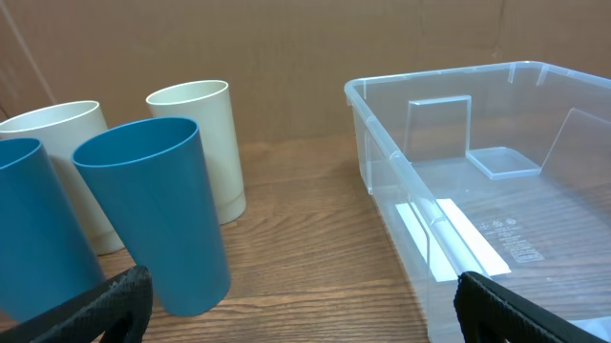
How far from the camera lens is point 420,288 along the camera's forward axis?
0.832 feet

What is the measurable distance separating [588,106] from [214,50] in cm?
53.5

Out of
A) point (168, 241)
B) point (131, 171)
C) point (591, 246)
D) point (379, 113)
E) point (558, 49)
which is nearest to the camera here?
point (131, 171)

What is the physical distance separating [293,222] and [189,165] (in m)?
0.19

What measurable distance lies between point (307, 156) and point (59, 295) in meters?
0.38

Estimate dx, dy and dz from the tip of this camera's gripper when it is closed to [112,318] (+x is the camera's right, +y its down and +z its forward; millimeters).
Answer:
(-47, 2, -20)

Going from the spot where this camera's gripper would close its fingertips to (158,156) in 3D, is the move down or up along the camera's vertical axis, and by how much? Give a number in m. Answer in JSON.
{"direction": "up", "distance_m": 0.044}

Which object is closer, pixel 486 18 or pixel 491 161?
pixel 491 161

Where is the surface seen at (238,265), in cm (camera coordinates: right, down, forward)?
(-7.4, 10.0, 33.3)

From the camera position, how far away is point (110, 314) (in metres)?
0.07

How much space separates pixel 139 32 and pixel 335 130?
14.99 inches

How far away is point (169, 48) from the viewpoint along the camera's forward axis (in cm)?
52.3

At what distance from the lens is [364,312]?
26.9 centimetres

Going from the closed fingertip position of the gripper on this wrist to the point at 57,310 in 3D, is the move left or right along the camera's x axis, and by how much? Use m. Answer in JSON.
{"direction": "left", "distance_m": 0.053}

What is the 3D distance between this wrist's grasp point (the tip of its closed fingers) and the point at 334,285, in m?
0.22

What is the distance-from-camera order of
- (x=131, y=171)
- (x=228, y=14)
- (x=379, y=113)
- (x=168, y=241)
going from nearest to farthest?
(x=131, y=171) → (x=168, y=241) → (x=379, y=113) → (x=228, y=14)

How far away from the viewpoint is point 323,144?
58.1cm

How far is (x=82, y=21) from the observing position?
493 millimetres

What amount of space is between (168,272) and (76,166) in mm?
106

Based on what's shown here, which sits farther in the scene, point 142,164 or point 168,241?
point 168,241

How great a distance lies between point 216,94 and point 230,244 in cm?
17.1

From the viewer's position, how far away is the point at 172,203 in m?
0.23

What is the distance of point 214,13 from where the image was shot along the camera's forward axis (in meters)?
0.50

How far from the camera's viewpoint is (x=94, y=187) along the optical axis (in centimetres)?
21.2

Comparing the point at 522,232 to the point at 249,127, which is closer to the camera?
the point at 522,232

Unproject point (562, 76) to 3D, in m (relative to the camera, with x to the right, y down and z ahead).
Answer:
(0.328, -0.123, 0.393)

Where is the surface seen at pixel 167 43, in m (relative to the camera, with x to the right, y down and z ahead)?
(-0.236, -0.218, 0.519)
